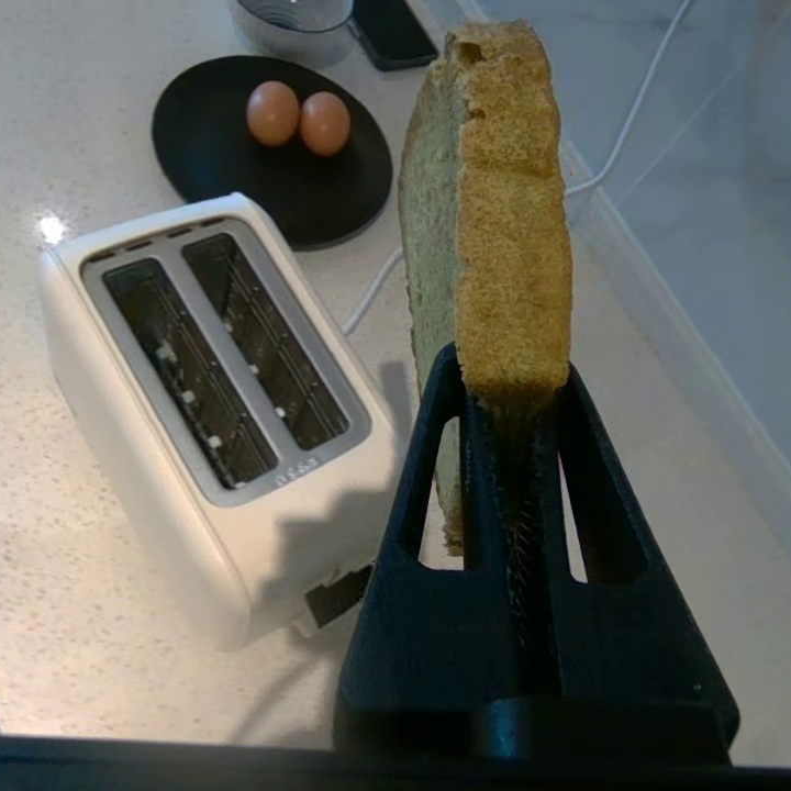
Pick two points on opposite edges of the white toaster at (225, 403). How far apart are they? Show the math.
Real size: about 22.8 cm
Edges: (127, 222), (341, 614)
Apparent size = sqrt((341 - 127)^2 + (614 - 222)^2) = 447 px
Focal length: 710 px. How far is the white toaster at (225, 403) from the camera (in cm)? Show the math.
Distance = focal length * real size / apparent size = 710 * 22.8 / 447 = 36.2 cm
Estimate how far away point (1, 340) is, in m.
0.477
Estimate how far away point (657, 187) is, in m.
0.632
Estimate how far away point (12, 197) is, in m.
0.519
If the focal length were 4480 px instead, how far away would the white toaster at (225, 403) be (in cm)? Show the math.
Distance = focal length * real size / apparent size = 4480 * 22.8 / 447 = 228.5 cm
